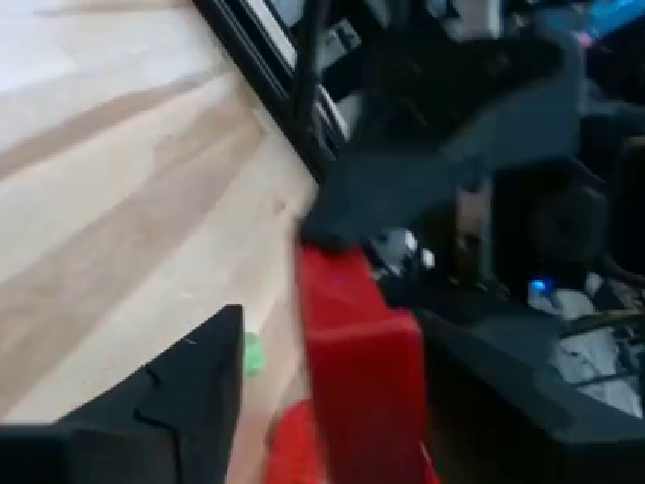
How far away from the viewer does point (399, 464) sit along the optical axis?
0.079 meters

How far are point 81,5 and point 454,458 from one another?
15.39 inches

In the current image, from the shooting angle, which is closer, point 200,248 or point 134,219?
point 134,219

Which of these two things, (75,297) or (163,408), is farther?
(75,297)

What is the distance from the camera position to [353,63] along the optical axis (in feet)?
3.235

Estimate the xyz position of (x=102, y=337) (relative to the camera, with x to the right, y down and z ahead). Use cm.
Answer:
(-11.9, 5.1, 25.7)

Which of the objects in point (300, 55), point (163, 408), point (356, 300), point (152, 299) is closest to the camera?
point (163, 408)

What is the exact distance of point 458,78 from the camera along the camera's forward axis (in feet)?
0.458

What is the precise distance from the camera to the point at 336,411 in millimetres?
76

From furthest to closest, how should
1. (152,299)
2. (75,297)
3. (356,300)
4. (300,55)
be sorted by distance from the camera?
(300,55), (152,299), (75,297), (356,300)

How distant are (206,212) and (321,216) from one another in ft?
0.923

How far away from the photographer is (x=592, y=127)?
0.507 feet

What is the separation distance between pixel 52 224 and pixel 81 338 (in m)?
0.065

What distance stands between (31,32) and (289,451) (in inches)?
12.22

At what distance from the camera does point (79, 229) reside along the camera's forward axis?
272 mm

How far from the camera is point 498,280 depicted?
173 mm

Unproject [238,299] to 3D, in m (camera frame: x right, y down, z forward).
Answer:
(-0.063, 0.042, 0.361)

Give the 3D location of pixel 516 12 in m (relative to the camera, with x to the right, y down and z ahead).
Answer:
(0.056, -0.067, 0.149)

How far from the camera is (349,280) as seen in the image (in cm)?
8.9

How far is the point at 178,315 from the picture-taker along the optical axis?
30.7 centimetres

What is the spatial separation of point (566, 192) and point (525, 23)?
0.170 feet

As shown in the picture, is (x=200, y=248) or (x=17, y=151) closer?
(x=17, y=151)
